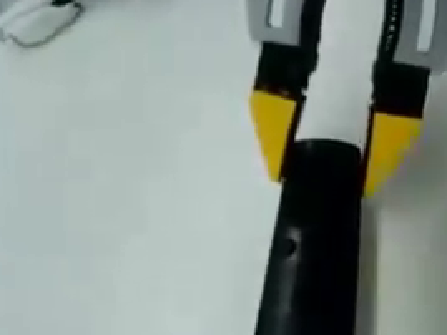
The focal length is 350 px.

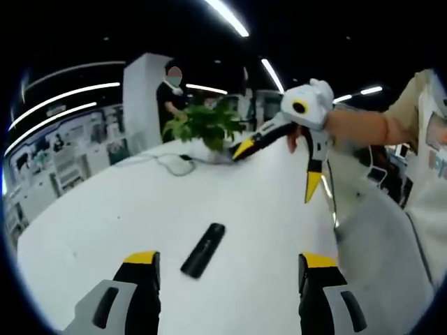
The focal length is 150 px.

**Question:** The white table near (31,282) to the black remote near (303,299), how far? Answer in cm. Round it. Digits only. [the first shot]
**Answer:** 17

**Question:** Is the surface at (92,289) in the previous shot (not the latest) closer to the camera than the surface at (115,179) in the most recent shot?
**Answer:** Yes

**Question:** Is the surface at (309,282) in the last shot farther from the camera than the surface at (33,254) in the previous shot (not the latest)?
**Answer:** No

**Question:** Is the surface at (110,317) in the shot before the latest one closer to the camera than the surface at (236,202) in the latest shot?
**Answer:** Yes

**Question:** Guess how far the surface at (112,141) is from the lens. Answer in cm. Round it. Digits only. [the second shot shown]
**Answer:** 202

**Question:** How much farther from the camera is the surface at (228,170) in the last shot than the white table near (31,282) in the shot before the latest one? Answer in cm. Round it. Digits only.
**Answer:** 47

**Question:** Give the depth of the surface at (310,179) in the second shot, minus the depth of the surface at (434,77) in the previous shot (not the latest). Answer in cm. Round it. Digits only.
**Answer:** -4

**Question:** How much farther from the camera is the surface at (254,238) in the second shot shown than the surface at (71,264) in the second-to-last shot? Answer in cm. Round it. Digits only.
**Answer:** 13

